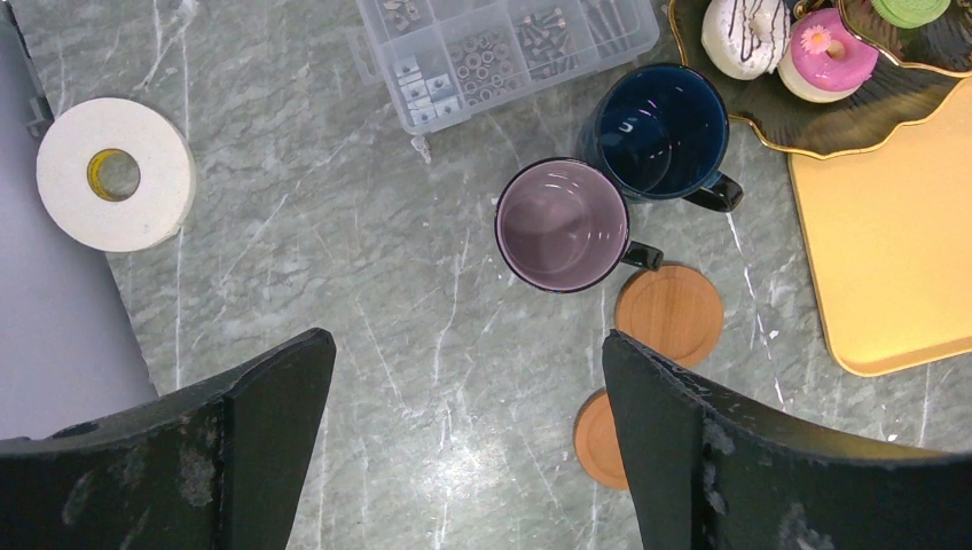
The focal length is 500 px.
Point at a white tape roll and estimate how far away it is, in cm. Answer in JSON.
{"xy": [116, 172], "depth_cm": 39.7}
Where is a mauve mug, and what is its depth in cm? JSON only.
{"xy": [561, 224], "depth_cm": 40.8}
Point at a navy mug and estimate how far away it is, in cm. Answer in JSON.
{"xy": [663, 128], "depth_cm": 39.4}
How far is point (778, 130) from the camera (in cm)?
38.4
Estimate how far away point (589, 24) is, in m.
0.364
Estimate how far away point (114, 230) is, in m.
0.394
